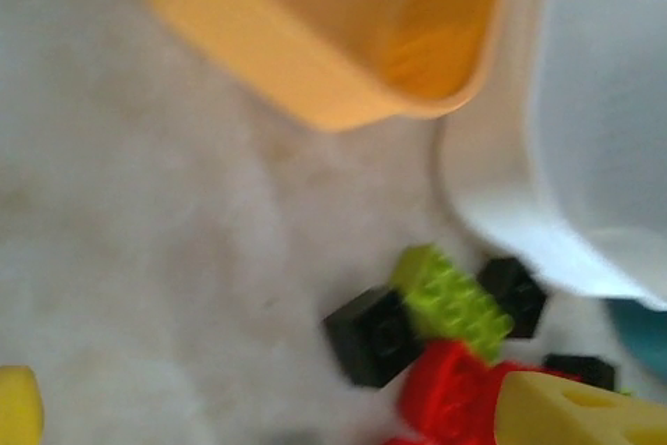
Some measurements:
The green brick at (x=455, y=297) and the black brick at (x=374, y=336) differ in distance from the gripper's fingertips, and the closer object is the black brick.
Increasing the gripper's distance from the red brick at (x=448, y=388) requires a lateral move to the left.
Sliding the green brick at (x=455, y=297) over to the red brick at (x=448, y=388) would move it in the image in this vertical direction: down.
